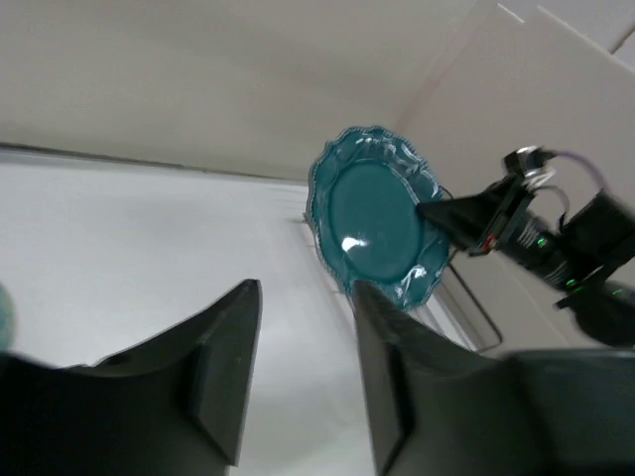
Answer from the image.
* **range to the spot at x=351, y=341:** 65.2cm
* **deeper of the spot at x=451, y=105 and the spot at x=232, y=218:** the spot at x=451, y=105
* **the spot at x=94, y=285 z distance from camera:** 47.6cm
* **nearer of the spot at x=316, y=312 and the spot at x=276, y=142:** the spot at x=316, y=312
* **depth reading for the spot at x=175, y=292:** 53.3cm
